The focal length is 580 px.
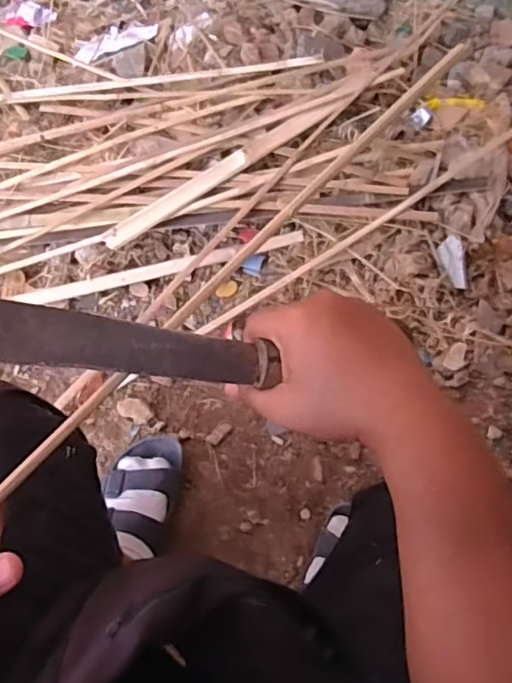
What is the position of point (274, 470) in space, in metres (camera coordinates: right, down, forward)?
(0.027, 0.187, 0.850)

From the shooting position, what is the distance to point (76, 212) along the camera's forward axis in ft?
3.26

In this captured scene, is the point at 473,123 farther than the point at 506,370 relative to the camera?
Yes

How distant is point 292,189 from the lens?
962 mm

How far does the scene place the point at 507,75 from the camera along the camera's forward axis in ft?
3.58

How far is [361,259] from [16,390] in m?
0.63

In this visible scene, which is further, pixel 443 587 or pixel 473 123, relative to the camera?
pixel 473 123

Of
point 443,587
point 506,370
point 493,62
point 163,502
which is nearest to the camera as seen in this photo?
point 443,587

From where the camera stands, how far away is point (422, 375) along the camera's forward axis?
0.34 metres

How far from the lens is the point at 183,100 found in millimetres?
1068

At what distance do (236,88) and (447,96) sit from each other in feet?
1.35

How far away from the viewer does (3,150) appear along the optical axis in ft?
3.54

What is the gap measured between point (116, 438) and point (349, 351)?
0.62m

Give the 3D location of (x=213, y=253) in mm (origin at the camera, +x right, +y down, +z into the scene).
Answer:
(-73, -151, 979)

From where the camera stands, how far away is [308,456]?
0.86 meters

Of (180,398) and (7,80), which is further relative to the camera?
(7,80)

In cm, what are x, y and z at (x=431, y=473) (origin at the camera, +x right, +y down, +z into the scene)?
(9.7, 7.2, 31.9)

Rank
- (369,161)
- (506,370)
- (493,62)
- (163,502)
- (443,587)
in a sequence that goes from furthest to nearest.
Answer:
1. (493,62)
2. (369,161)
3. (506,370)
4. (163,502)
5. (443,587)

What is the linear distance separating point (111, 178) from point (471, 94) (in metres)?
0.70

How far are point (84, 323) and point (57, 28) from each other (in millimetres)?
1165

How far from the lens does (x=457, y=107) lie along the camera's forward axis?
42.35 inches

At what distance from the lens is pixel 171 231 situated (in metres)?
1.01

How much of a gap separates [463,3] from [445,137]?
376 millimetres
